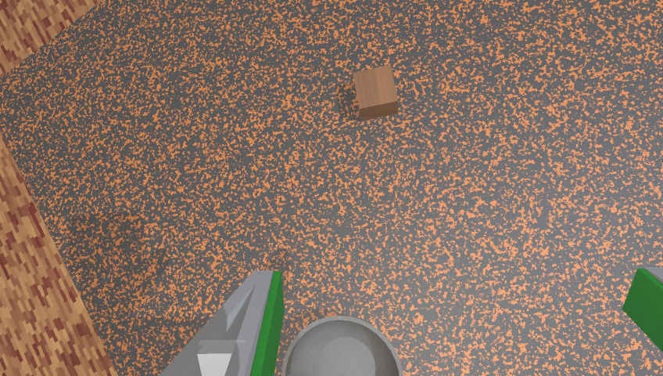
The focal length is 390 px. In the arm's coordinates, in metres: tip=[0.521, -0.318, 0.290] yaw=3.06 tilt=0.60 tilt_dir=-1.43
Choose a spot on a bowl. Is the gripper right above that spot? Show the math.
Bowl: pixel (341, 350)
Going straight down, the gripper lands at: (412, 257)
Offset right in the picture ~ -0.057 m
Offset up in the picture ~ -0.072 m
Picture right, in the arm's axes = (cos(yaw), sin(yaw)) = (cos(3.06), sin(3.06)) = (-0.997, 0.082)
Picture up, in the arm's axes = (-sin(yaw), cos(yaw)) = (-0.082, -0.997)
Move = offset right * picture right + offset up * picture up = -0.057 * (-0.997, 0.082) + (-0.072) * (-0.082, -0.997) = (0.063, 0.067) m
Goal = tip + move = (0.521, -0.318) + (0.063, 0.067) = (0.584, -0.251) m
Distance to move = sqrt(0.063**2 + 0.067**2) = 0.092 m
Lined up (within 0.02 m)? 0.092 >= 0.02, so no
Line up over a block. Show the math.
Block: pixel (376, 92)
Going straight down, the gripper lands at: (412, 257)
Offset right in the picture ~ -0.024 m
Offset up in the picture ~ 0.127 m
Picture right, in the arm's axes = (cos(yaw), sin(yaw)) = (cos(3.06), sin(3.06)) = (-0.997, 0.082)
Picture up, in the arm's axes = (-sin(yaw), cos(yaw)) = (-0.082, -0.997)
Move = offset right * picture right + offset up * picture up = -0.024 * (-0.997, 0.082) + 0.127 * (-0.082, -0.997) = (0.014, -0.129) m
Goal = tip + move = (0.521, -0.318) + (0.014, -0.129) = (0.535, -0.447) m
Distance to move = sqrt(0.014**2 + (-0.129)**2) = 0.130 m
Already lined up (within 0.02 m)? 0.130 >= 0.02, so no
